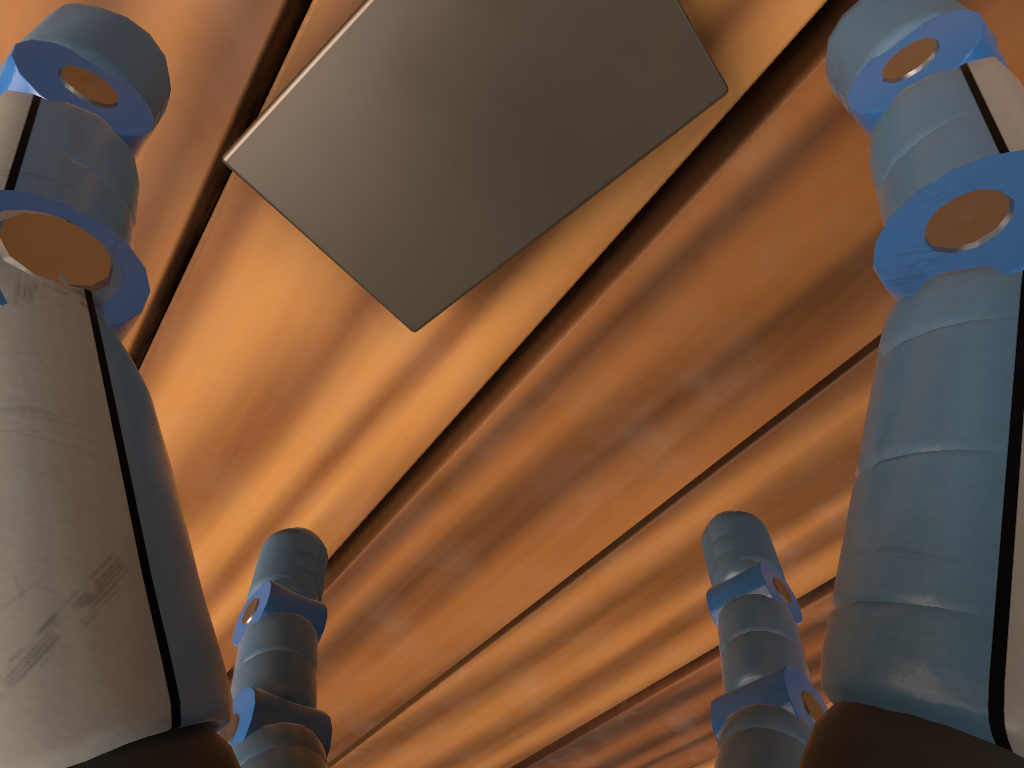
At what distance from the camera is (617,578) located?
1.338 feet

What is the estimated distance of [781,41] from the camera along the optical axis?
218 millimetres

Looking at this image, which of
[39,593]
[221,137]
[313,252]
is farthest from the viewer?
[313,252]

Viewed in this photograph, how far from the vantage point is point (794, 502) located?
366 millimetres

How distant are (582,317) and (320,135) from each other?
0.132 m

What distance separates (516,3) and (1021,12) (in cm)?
17.3

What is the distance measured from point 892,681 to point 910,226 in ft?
0.148

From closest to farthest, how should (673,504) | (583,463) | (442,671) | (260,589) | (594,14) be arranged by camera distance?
(260,589) < (594,14) < (583,463) < (673,504) < (442,671)

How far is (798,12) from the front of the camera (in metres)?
0.213

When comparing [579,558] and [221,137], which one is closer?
[221,137]

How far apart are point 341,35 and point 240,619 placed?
16.4 cm

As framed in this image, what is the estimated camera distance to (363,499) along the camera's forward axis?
0.356 meters

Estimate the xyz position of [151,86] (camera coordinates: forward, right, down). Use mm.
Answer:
(92, -53, -44)

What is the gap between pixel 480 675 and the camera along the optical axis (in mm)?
480

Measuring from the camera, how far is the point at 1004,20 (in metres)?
0.211

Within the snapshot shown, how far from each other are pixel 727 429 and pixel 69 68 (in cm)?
30.2

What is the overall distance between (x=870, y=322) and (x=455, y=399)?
0.197 m

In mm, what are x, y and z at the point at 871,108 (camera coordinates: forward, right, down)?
(81, 46, -36)

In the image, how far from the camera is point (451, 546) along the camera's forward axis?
1.234 ft

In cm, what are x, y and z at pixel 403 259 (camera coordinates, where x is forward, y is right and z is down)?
(22.8, -4.0, -4.5)

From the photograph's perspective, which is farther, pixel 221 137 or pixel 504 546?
pixel 504 546

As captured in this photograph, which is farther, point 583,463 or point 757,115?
point 583,463

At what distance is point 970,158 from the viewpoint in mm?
64
